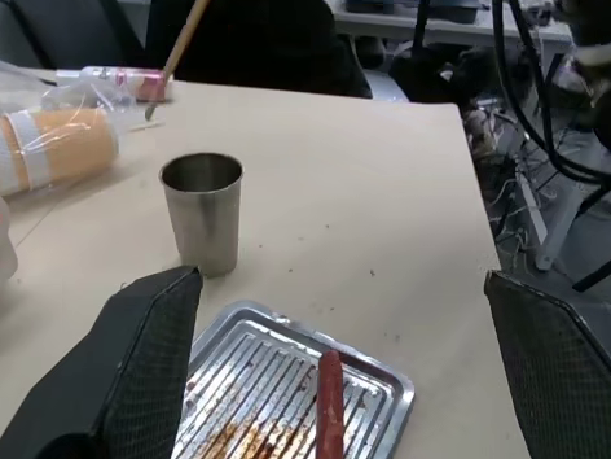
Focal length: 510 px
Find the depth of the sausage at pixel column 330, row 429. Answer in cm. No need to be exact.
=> 27 centimeters.
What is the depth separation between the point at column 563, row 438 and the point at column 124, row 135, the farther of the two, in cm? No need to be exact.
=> 51 centimeters.
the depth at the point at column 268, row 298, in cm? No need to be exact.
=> 37 centimeters.
